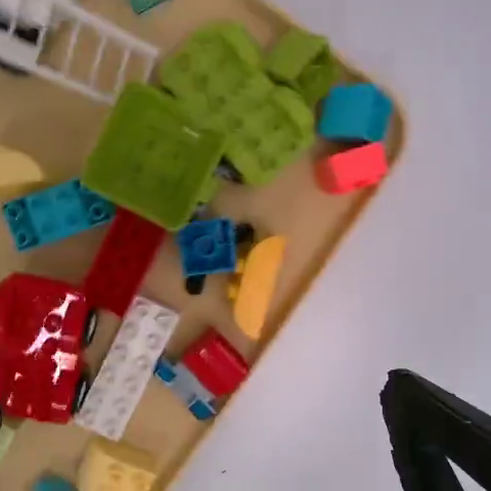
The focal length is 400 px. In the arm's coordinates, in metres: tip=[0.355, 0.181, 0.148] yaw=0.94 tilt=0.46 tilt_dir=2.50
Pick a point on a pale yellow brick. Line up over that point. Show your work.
Pale yellow brick: at (117, 469)
Going straight down, the gripper lands at: (190, 300)
Gap right in the image ≈ -0.049 m
Gap up in the image ≈ -0.110 m
Image right, in the arm's axes = (cos(yaw), sin(yaw)) = (cos(0.94), sin(0.94)) = (0.590, 0.808)
Image up, in the arm's axes = (-sin(yaw), cos(yaw)) = (-0.808, 0.590)
Move = gap right * image right + gap up * image up = -0.049 * (0.590, 0.808) + (-0.110) * (-0.808, 0.590) = (0.060, -0.104) m
Goal = tip + move = (0.355, 0.181) + (0.060, -0.104) = (0.415, 0.077) m
Length of the move = sqrt(0.060^2 + (-0.104)^2) = 0.120 m
Already lined up (within 0.02 m)? 0.120 >= 0.02, so no
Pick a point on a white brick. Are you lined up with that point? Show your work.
White brick: at (127, 367)
Going straight down, the gripper lands at: (190, 300)
Gap right in the image ≈ -0.042 m
Gap up in the image ≈ -0.043 m
Image right, in the arm's axes = (cos(yaw), sin(yaw)) = (cos(0.94), sin(0.94)) = (0.590, 0.808)
Image up, in the arm's axes = (-sin(yaw), cos(yaw)) = (-0.808, 0.590)
Move = gap right * image right + gap up * image up = -0.042 * (0.590, 0.808) + (-0.043) * (-0.808, 0.590) = (0.010, -0.059) m
Goal = tip + move = (0.355, 0.181) + (0.010, -0.059) = (0.365, 0.122) m
Length of the move = sqrt(0.010^2 + (-0.059)^2) = 0.060 m
Lined up (within 0.02 m)? 0.060 >= 0.02, so no
